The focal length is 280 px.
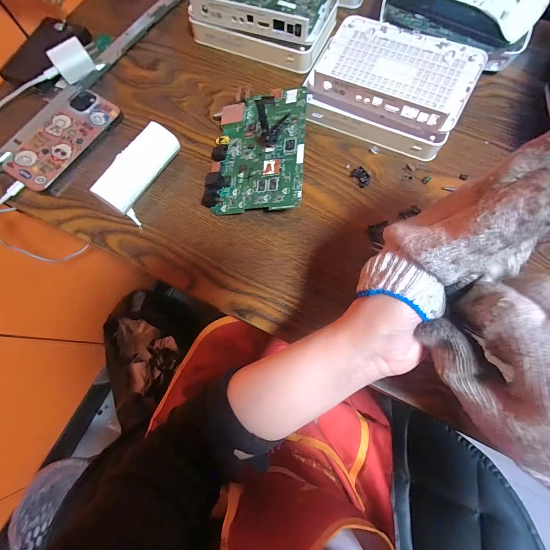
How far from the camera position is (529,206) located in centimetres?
11.4

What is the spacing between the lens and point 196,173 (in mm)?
331

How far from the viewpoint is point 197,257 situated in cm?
30.0

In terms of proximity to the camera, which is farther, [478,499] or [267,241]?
[478,499]

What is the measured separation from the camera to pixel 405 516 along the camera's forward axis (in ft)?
1.540

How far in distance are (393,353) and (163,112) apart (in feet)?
1.248

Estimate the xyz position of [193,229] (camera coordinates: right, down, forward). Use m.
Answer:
(-0.092, -0.052, 0.311)

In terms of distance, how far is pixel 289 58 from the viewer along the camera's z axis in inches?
14.14

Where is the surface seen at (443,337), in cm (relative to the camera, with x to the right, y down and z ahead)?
(9.3, 3.5, 15.3)

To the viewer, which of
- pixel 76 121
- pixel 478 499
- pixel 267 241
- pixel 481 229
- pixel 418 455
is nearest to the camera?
pixel 481 229

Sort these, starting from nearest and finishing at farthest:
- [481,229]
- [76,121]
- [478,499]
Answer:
[481,229] < [76,121] < [478,499]

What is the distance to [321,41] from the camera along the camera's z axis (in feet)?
1.195

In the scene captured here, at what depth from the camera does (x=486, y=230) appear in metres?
0.125

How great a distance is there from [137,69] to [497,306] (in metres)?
0.479

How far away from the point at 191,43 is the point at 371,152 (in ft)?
0.963

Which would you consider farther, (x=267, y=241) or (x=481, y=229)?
(x=267, y=241)

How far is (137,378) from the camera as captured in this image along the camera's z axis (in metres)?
0.732

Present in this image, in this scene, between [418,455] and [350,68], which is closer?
[350,68]

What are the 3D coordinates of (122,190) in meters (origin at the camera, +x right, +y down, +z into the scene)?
(-0.162, -0.090, 0.294)

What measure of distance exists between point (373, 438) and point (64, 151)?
0.540 meters

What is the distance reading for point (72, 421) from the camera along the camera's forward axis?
34.55 inches

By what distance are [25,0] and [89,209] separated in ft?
0.950

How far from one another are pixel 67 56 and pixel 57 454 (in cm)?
106.6
